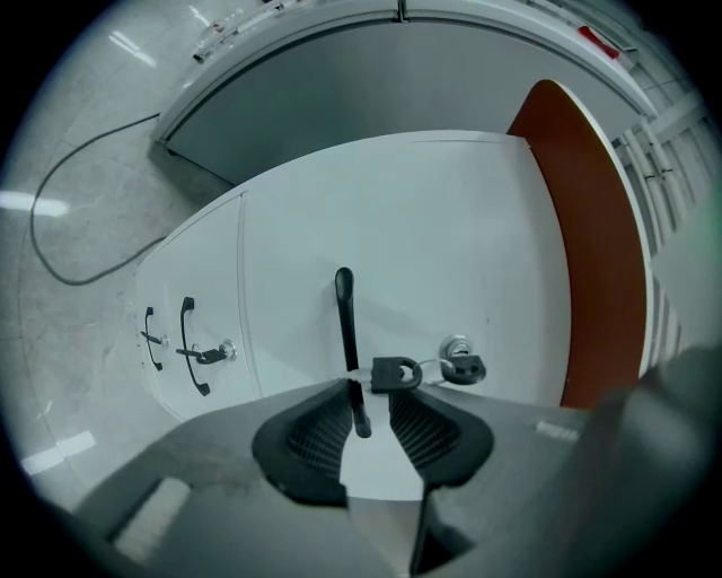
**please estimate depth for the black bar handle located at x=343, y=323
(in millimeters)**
109mm.

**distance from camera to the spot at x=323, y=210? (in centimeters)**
11.2cm.

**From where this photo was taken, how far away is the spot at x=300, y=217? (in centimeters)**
11.5cm.

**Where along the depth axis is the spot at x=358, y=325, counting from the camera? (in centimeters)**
10.6cm.

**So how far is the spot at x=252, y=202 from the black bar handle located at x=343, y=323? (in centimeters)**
13.4cm.

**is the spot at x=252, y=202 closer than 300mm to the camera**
Yes.

